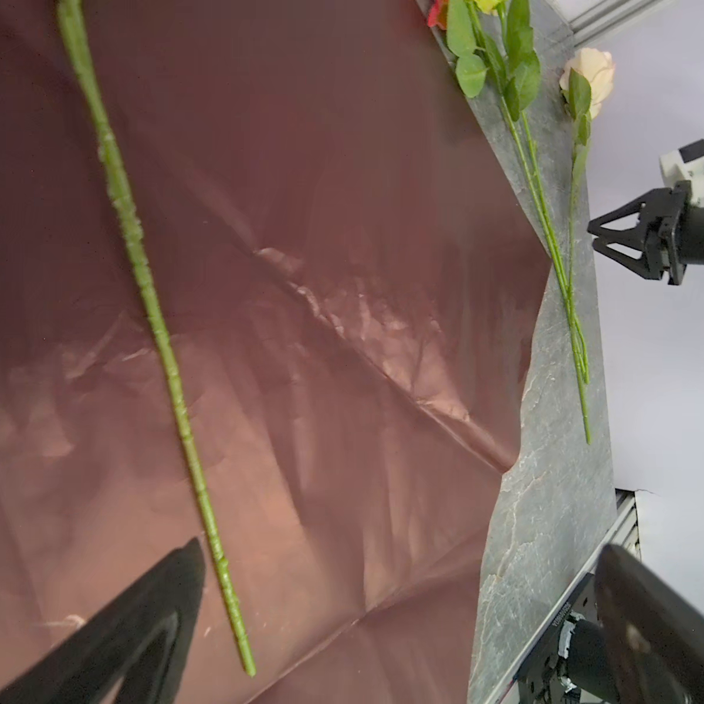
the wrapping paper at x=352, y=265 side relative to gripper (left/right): Left.
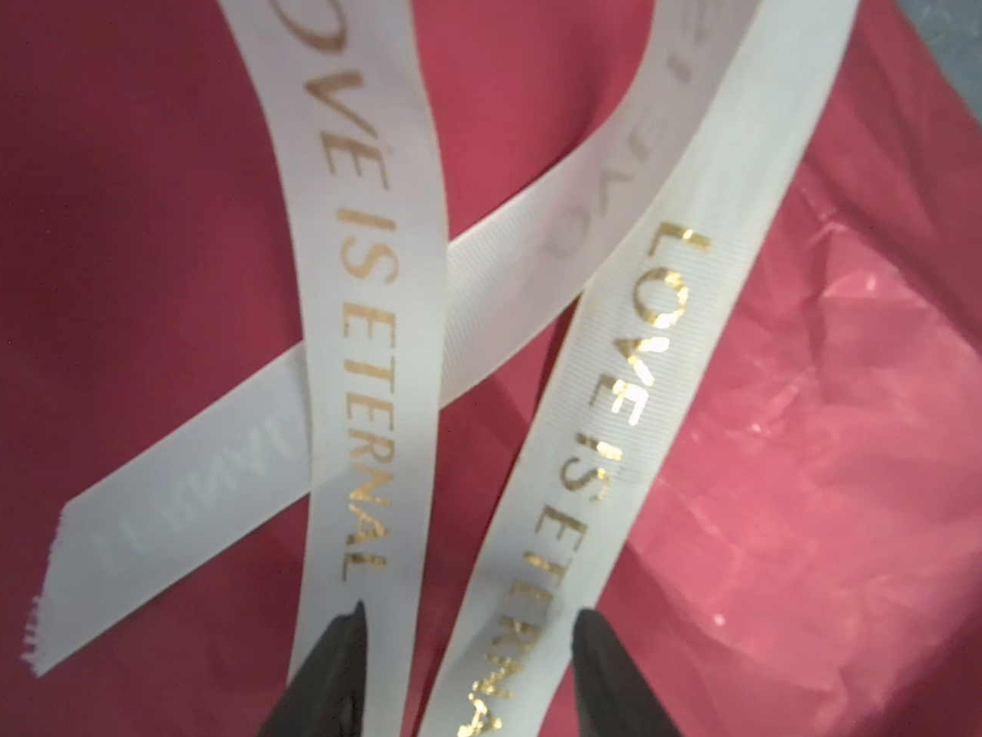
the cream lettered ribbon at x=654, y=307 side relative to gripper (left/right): Right.
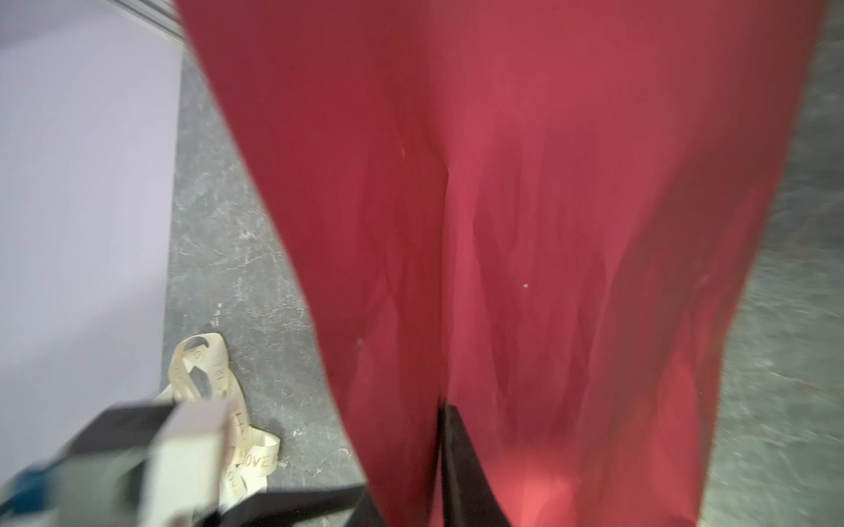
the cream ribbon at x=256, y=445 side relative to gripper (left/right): Left.
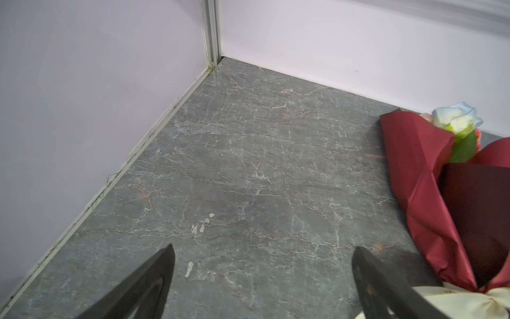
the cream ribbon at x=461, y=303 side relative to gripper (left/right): Right.
